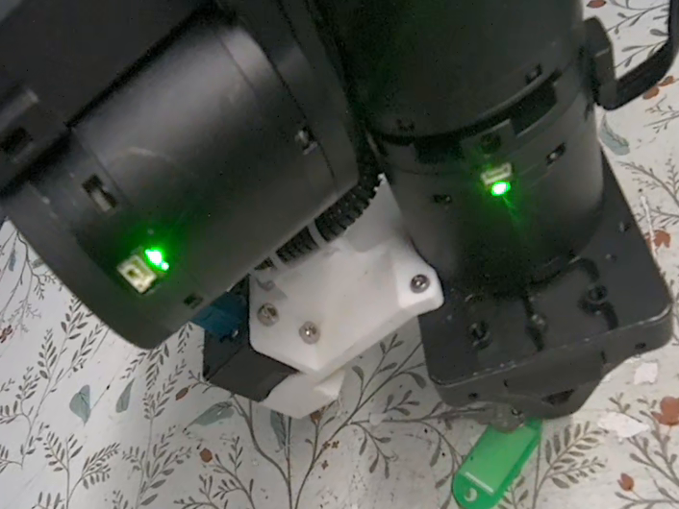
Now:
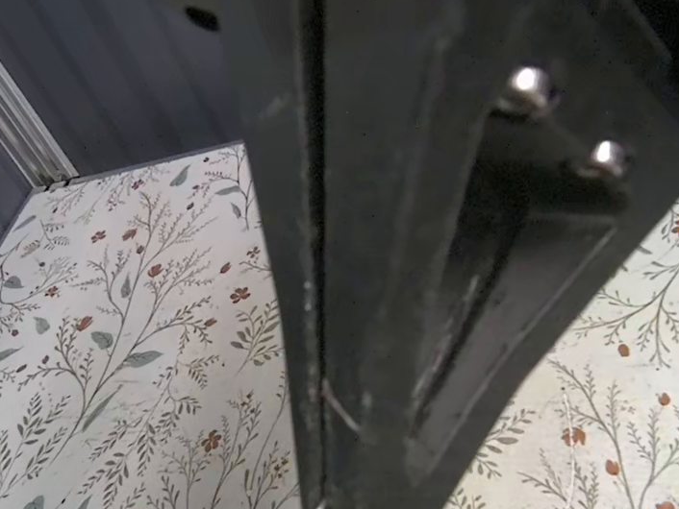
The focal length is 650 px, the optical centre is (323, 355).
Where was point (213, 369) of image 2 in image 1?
hidden
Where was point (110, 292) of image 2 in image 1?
hidden
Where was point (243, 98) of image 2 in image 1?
moved
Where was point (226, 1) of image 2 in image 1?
moved
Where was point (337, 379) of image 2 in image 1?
moved
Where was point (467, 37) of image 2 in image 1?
moved
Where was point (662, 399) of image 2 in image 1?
out of view
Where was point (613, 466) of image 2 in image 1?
out of view
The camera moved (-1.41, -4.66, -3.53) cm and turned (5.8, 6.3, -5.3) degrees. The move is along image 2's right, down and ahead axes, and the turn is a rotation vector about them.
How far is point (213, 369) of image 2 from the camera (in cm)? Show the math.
In image 1: hidden, so can't triangulate
Depth ≈ 47.2 cm
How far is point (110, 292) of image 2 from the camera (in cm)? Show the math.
In image 1: hidden, so can't triangulate
Depth ≈ 57.6 cm
